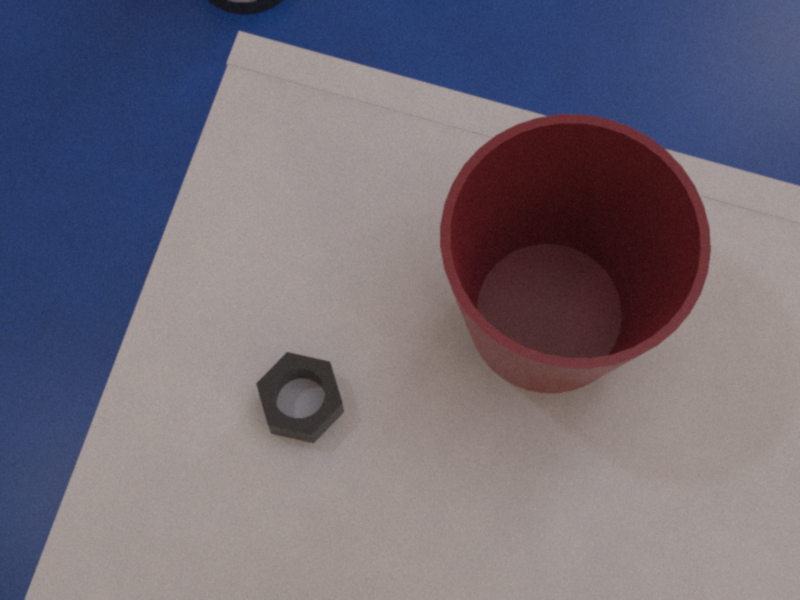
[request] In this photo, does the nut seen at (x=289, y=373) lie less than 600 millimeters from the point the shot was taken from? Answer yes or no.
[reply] Yes.
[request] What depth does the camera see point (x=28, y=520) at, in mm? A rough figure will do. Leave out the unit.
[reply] 739
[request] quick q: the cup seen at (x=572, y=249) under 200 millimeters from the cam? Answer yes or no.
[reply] No.
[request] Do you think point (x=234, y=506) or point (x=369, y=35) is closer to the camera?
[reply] point (x=234, y=506)
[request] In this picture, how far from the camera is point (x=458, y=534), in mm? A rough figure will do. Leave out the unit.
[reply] 462
